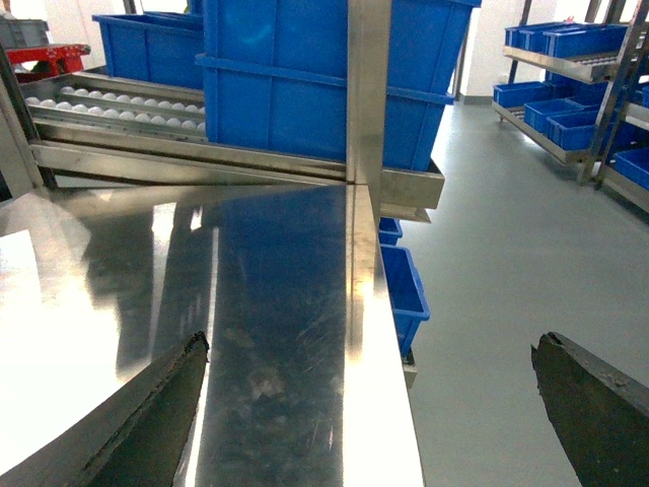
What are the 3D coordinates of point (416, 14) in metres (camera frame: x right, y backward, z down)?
(0.144, -0.680, -0.401)

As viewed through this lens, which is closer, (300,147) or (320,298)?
(320,298)

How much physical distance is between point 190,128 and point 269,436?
2.692 ft

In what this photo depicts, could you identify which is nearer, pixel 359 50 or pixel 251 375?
pixel 251 375

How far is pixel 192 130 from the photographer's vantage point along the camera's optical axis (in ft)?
3.04

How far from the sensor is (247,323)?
16.51 inches

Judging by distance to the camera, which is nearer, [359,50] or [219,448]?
[219,448]

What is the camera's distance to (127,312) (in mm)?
431

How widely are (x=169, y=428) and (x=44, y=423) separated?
31.3cm

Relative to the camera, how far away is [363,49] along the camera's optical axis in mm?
629

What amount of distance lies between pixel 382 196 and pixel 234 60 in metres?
0.38

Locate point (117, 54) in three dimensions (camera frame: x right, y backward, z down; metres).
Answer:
(-0.609, -1.147, -0.563)

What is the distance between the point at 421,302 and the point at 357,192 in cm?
56.8

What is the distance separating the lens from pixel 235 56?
0.73 meters

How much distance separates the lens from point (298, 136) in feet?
2.63

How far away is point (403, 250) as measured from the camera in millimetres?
1343

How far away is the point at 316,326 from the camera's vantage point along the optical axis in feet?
1.36
